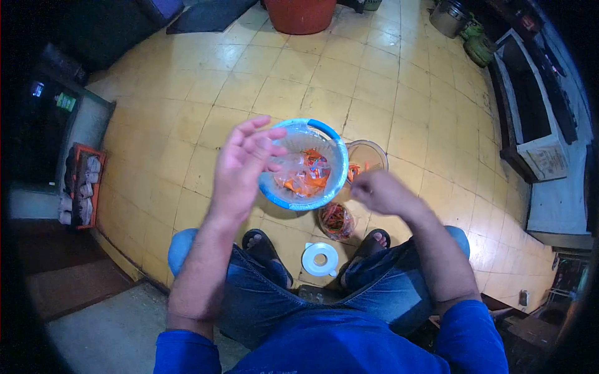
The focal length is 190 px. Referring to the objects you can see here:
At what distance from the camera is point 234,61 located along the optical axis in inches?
30.16

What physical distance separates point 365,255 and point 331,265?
134 mm

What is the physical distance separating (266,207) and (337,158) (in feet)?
1.15

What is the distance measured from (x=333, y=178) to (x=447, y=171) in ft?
2.11

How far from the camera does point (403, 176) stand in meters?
0.71

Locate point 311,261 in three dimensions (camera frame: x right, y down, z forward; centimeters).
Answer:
(2.0, 27.2, 67.9)

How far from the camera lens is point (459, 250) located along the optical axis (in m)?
0.25

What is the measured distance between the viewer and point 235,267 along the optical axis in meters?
0.35

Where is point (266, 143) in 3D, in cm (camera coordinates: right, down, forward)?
(-4.6, -5.1, 21.7)

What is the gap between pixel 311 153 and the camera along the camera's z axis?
0.66 m

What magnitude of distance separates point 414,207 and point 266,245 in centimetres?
53.8

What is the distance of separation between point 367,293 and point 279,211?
435 mm

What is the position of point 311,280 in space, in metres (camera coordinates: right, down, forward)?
(0.020, 0.363, 0.698)

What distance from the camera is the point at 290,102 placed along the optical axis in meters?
0.75

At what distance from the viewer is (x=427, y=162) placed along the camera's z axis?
721mm

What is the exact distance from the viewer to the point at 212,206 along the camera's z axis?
0.23 m

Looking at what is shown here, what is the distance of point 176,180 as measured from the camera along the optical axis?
0.72 meters
